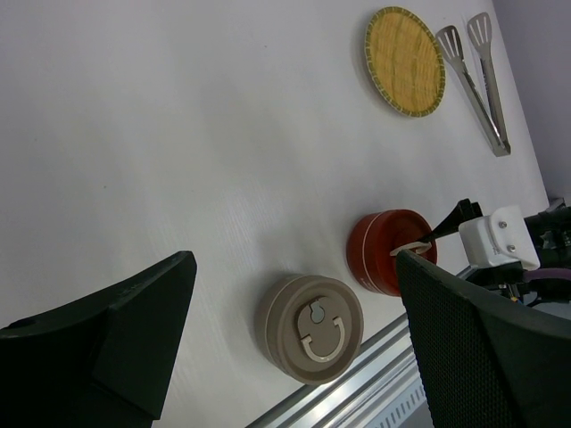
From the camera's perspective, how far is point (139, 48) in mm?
368

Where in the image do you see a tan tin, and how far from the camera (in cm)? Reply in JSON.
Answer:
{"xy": [309, 331], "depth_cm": 36.9}

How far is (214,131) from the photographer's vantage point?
0.402 metres

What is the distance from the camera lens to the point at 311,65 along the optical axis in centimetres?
47.9

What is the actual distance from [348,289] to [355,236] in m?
0.093

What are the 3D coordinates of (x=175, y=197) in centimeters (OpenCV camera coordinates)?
(-12.3, -1.8, 37.4)

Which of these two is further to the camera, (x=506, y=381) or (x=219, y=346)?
(x=219, y=346)

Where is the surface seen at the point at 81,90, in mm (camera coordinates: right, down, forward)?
(-204, -122, 338)

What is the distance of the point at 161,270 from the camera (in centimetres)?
11.8

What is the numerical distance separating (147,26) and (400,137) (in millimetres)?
385

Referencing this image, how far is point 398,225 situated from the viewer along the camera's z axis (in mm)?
455

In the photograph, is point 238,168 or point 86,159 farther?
point 238,168

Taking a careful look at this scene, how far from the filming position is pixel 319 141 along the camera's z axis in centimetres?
47.5

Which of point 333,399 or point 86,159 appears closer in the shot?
point 86,159

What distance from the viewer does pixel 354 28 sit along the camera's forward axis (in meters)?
0.527

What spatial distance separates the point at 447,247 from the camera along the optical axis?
1.928 ft

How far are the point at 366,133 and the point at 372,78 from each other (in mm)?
80

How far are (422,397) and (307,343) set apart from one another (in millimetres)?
282

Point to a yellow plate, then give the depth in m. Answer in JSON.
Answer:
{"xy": [403, 61], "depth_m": 0.564}
